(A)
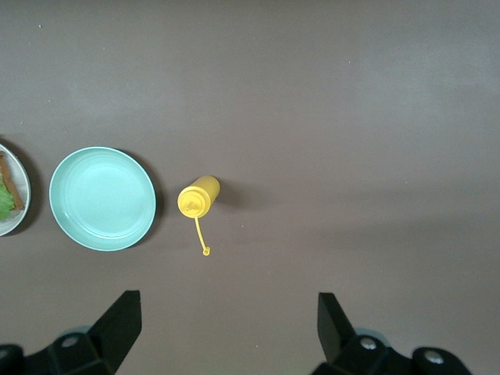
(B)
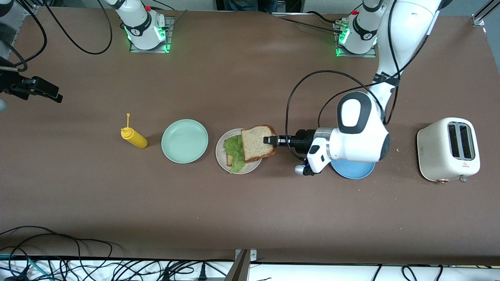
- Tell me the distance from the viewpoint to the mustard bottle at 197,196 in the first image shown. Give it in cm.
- The depth is 42.5 cm.
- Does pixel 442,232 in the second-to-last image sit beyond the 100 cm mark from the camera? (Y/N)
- N
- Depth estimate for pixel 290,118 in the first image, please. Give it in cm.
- Roughly 54.4 cm.
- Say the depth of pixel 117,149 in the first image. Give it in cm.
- I'd say 56.3 cm.
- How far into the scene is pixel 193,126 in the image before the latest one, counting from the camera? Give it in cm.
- Roughly 55.0 cm from the viewpoint.
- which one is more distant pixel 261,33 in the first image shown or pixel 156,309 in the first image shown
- Pixel 156,309 in the first image shown is the more distant one.
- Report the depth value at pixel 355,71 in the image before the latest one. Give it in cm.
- Close to 52.7 cm.
